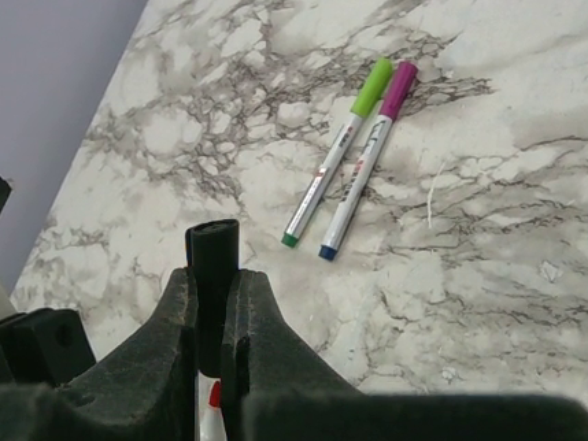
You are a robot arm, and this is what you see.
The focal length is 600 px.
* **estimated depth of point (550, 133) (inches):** 12
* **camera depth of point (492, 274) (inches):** 12
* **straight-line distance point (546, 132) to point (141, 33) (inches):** 23
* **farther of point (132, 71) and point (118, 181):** point (132, 71)
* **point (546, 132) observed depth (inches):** 12
